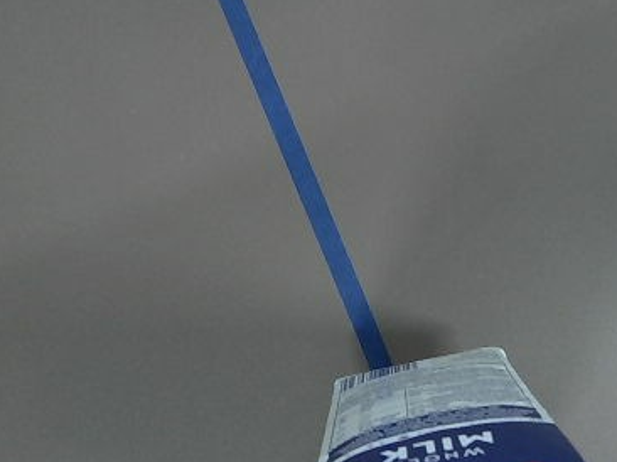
1. Let me know the depth of the point at (78, 331).
The depth is 34.5 centimetres.
2. Let me know the depth of the point at (580, 208).
The depth is 33.0 centimetres.
3. Let me know the depth of the point at (26, 127).
The depth is 34.5 centimetres.
4. Let me know the depth of the point at (187, 439).
The depth is 34.3 centimetres.
